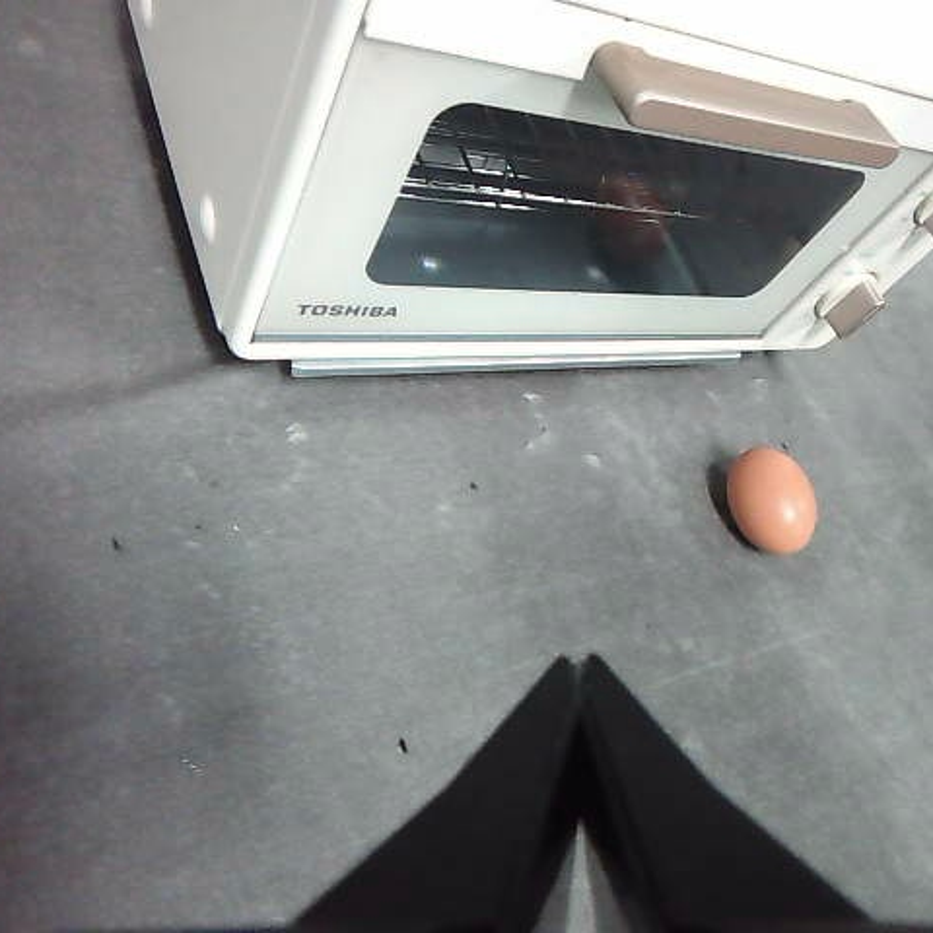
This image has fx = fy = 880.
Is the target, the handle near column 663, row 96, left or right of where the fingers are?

That's right.

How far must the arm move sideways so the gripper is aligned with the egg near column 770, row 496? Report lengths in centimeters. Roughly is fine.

It's 10 cm to the right.

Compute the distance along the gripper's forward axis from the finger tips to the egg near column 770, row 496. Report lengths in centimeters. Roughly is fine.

Estimated 32 cm.

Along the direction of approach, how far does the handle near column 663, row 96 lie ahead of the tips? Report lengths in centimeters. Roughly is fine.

Approximately 19 cm.

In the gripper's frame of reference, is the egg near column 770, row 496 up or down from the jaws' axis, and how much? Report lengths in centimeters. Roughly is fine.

Move the gripper 10 cm down.

